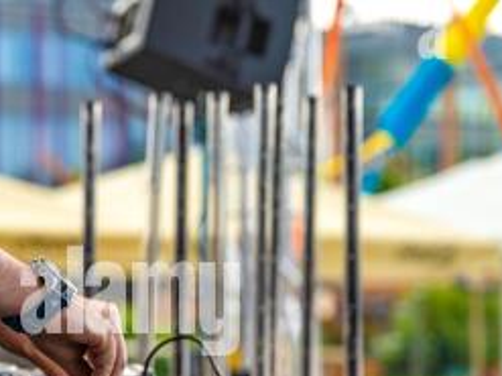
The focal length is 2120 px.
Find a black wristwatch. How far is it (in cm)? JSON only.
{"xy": [43, 299], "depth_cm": 206.9}
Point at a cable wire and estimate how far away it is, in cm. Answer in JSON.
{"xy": [210, 358], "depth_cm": 248.4}
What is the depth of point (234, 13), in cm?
360.3
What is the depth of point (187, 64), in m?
3.583
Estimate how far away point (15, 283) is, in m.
2.030
